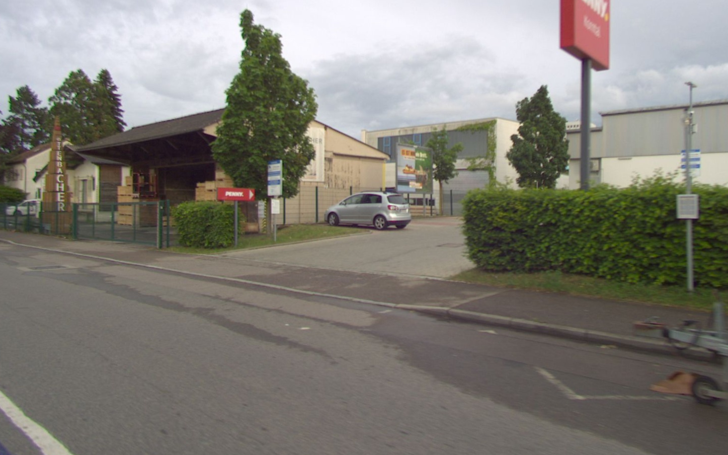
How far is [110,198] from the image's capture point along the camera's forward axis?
43.2 m

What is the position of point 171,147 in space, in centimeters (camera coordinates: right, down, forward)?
(-1253, -510, 3326)

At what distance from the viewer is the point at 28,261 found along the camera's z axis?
55.4 ft

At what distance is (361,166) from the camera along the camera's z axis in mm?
33273

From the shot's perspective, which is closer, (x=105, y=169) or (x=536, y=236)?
(x=536, y=236)

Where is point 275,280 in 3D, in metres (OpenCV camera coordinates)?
(-1.99, 1.15, 11.58)

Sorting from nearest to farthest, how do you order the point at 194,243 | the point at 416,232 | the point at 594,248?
the point at 594,248
the point at 194,243
the point at 416,232

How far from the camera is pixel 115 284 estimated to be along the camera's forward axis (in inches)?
445

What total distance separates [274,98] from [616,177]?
3249 cm

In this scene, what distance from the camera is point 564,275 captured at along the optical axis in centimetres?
868

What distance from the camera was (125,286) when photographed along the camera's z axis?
1098 centimetres

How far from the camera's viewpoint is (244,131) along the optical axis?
17949 mm

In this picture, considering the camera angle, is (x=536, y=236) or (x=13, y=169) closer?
(x=536, y=236)

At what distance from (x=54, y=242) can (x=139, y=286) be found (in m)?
18.3

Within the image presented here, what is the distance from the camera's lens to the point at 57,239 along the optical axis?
26.3 meters

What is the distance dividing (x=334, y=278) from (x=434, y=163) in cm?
2303

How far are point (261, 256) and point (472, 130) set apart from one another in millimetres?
38503

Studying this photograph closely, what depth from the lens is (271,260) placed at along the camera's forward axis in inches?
599

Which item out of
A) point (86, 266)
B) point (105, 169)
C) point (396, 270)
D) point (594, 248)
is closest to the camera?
point (594, 248)

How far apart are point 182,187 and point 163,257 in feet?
90.1

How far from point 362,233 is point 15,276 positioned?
1147 cm

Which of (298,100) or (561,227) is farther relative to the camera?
(298,100)

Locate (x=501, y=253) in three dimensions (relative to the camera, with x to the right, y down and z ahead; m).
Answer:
(2.77, 0.50, 10.03)
